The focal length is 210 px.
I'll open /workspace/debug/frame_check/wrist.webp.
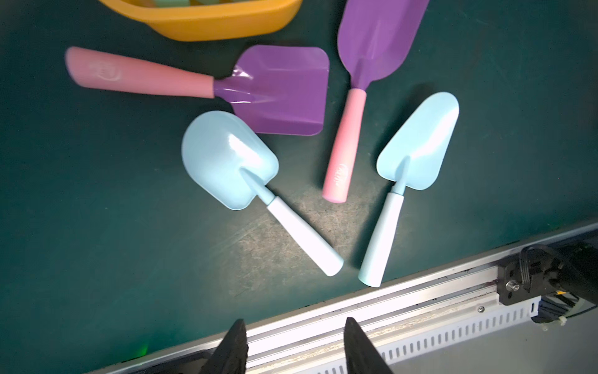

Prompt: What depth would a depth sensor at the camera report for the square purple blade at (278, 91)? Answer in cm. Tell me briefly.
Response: Somewhere near 19.5 cm.

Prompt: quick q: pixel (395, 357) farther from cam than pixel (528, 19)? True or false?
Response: True.

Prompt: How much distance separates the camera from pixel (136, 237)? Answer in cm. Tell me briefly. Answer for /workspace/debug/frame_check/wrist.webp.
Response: I'd estimate 22.9 cm.

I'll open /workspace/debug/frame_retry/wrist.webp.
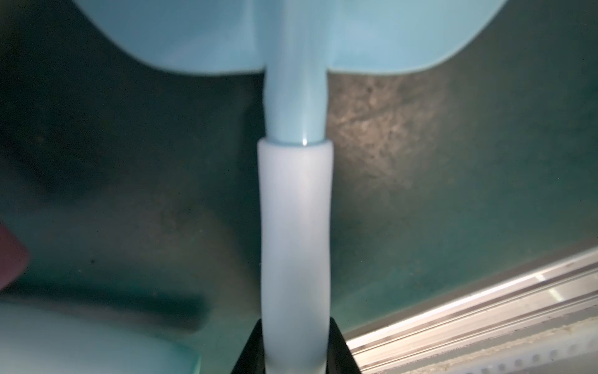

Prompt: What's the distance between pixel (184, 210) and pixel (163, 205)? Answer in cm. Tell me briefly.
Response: ~0.7 cm

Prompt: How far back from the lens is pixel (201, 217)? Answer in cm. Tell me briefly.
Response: 7.3 cm.

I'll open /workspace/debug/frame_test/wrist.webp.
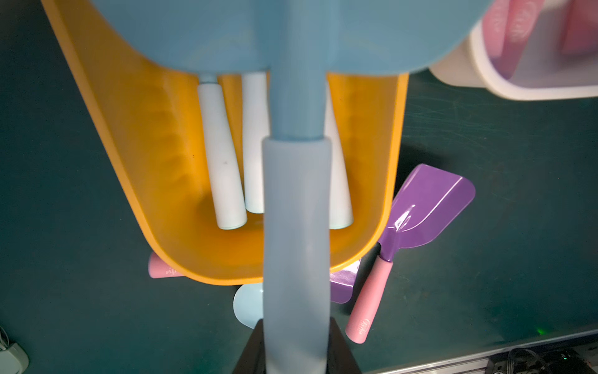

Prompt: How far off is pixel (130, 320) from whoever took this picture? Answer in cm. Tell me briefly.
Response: Around 26.2 cm.

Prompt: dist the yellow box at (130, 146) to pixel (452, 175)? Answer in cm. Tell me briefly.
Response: Roughly 24.8 cm.

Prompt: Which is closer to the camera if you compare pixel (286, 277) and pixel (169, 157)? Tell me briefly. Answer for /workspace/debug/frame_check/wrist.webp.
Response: That's pixel (169, 157).

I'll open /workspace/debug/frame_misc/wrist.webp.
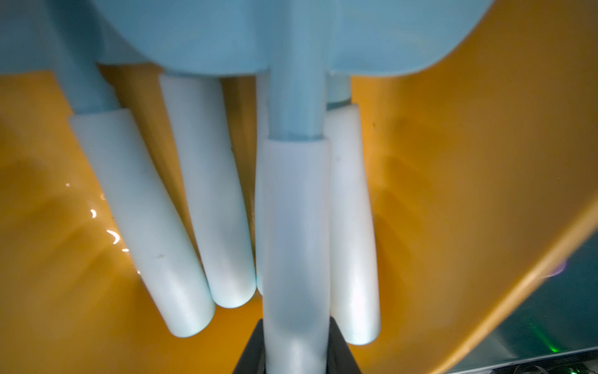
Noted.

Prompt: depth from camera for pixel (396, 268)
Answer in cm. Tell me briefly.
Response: The camera is 9.8 cm from pixel (396, 268).

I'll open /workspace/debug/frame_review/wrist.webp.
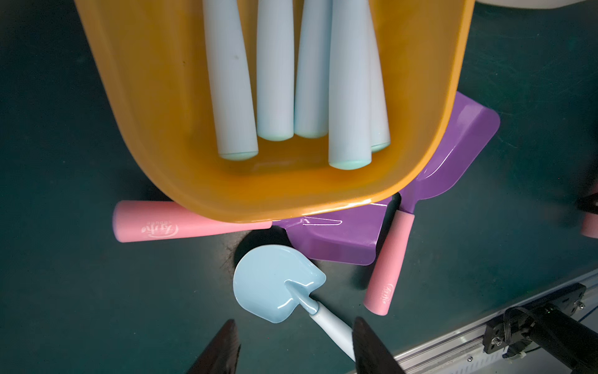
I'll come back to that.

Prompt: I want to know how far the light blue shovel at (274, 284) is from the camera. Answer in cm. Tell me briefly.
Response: Depth: 19.8 cm.

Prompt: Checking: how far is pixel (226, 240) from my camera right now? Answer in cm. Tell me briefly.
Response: About 18.2 cm from the camera.

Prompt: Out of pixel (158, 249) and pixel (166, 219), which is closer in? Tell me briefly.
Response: Pixel (166, 219), it seems.

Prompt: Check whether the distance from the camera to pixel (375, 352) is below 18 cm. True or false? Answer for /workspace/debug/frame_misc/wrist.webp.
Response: True.

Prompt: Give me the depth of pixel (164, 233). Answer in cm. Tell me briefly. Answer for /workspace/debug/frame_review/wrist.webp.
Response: 13.9 cm or so.

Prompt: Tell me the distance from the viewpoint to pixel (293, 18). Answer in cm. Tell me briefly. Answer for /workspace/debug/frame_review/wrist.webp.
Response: Pixel (293, 18) sits about 12.5 cm away.

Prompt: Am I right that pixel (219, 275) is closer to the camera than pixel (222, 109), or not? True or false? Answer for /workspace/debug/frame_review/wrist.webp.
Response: False.

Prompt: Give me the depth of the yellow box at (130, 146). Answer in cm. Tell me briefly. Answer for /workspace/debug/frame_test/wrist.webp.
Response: Looks like 12.5 cm.

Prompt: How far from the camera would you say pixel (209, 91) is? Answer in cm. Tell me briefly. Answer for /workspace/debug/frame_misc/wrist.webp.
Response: I'd estimate 6.8 cm.

